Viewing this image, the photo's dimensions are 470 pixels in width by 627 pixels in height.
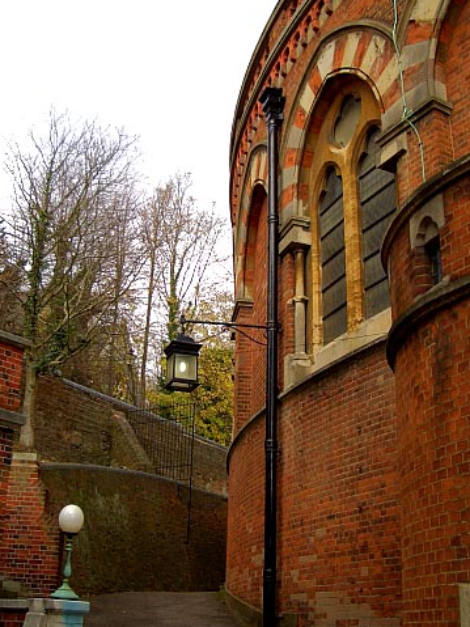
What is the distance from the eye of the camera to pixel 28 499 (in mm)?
15836

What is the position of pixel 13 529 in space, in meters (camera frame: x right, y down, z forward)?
(-4.07, 3.97, 15.36)

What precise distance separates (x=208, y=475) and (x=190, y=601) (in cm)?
1033

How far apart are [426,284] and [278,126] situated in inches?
317

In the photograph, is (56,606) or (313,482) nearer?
(56,606)

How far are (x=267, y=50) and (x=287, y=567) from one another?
8811 mm

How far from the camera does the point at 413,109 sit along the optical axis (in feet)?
32.2

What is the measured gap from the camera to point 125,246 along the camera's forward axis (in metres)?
28.6

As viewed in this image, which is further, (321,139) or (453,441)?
(321,139)

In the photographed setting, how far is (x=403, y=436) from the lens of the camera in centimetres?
610

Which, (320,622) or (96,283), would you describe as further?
(96,283)

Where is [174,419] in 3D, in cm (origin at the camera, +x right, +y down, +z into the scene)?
(-216, 381, 3008)

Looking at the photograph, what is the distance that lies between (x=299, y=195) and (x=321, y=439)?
4130mm

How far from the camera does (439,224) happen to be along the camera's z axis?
5.94 meters

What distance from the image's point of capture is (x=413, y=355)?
5.99 meters

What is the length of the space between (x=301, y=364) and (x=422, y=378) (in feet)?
20.4

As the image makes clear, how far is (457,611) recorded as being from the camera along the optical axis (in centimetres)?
504

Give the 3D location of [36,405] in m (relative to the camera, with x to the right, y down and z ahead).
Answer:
(-5.12, 2.36, 21.53)

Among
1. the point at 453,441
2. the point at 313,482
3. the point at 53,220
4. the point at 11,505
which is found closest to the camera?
the point at 453,441

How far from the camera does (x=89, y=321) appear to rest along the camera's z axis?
28.8m

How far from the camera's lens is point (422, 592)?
545 cm

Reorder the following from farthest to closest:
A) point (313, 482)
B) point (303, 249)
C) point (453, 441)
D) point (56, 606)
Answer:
point (303, 249) > point (313, 482) > point (56, 606) > point (453, 441)

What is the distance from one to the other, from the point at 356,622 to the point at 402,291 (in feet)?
14.7
